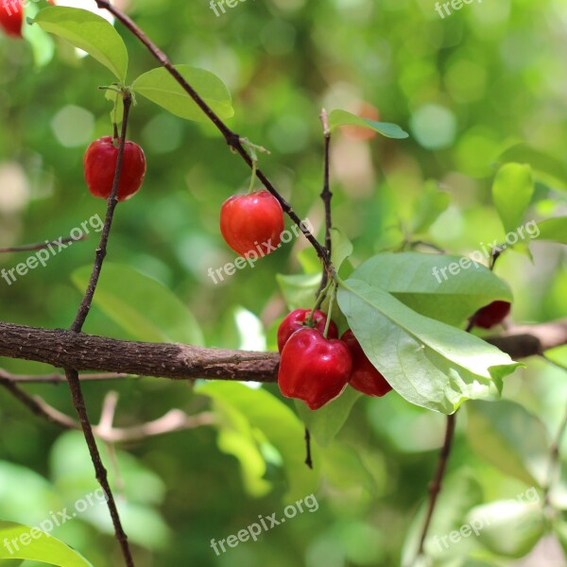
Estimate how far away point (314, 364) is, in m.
0.548
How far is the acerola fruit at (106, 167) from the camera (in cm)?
58.9
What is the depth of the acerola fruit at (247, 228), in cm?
57.1
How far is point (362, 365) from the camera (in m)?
0.558
